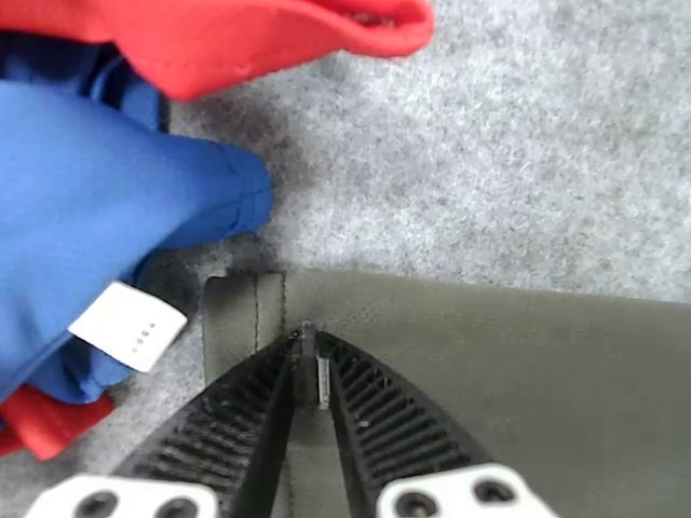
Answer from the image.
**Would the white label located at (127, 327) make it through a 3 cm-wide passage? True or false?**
True.

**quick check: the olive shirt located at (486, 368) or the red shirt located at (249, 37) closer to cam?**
The red shirt.

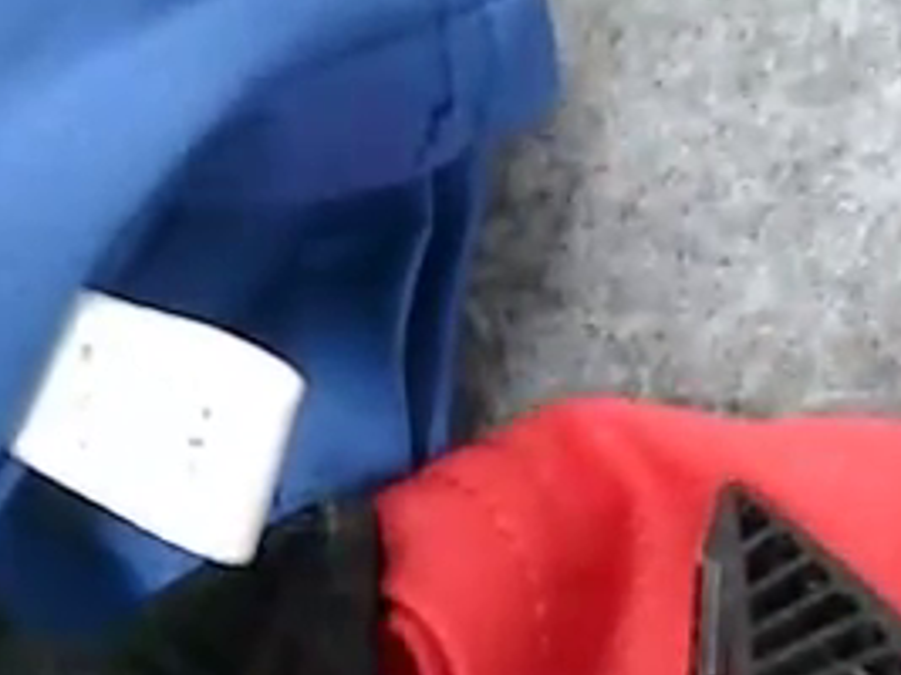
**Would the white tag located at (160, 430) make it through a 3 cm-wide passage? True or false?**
True.

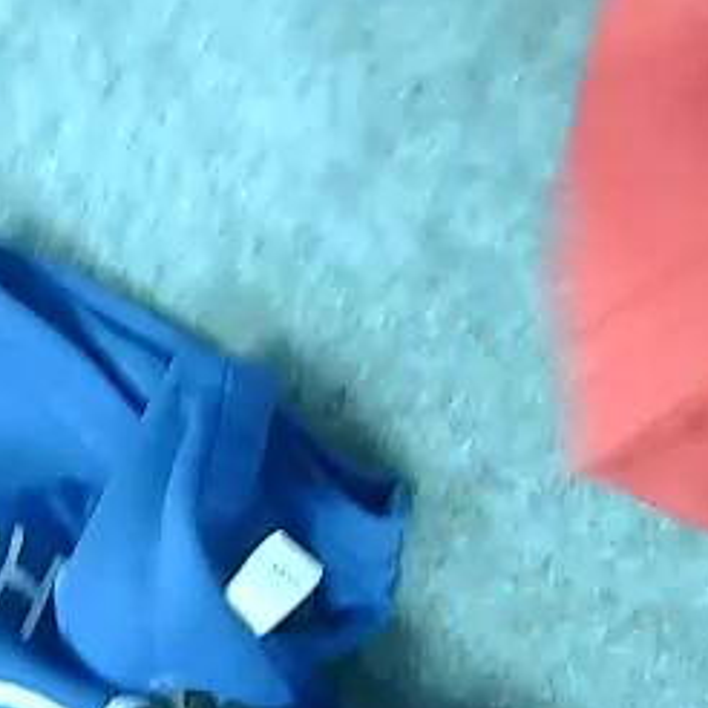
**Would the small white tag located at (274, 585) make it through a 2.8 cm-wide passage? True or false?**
True.

